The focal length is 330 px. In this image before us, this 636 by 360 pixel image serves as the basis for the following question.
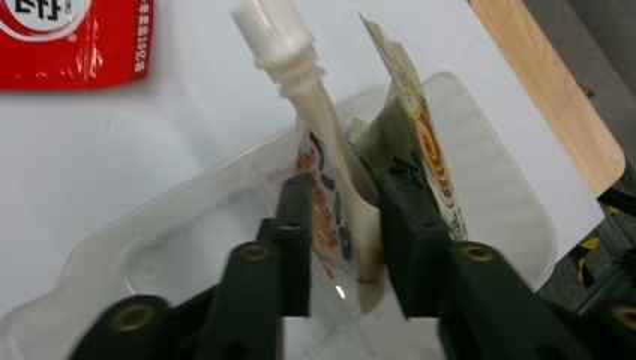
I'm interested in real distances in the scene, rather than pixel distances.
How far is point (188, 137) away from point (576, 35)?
1.504 m

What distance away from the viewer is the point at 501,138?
0.967 ft

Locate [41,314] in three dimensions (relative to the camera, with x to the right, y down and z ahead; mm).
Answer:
(-161, 79, 188)

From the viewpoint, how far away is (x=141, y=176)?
0.726ft

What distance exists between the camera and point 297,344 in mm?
224

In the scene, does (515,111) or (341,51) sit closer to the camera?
(341,51)

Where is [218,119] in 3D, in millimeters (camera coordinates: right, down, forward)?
(-73, -44, 240)

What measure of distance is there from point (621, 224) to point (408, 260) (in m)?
1.432

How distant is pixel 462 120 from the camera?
19.3 centimetres

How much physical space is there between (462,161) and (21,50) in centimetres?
29.5

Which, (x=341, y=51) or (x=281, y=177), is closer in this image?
(x=281, y=177)

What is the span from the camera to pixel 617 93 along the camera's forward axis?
1180 millimetres

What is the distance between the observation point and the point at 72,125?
0.713 feet

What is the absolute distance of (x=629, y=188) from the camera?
1.126 m

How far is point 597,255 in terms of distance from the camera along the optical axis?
106.4 centimetres

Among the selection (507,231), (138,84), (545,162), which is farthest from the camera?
(545,162)

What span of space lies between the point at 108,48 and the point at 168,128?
2.55 inches

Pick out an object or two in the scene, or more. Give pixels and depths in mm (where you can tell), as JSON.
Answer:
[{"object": "red packet", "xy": [75, 38], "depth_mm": 220}, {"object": "tub", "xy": [225, 176], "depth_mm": 232}, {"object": "cream spouted pouch", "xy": [330, 173]}, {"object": "tan printed sachet", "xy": [420, 135], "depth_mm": 94}]
